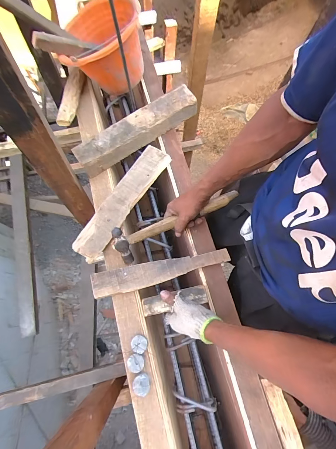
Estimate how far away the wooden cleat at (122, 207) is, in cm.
62.5
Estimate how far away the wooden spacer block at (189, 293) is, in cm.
54.2
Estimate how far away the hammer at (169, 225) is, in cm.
57.8
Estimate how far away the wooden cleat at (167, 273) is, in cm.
56.8
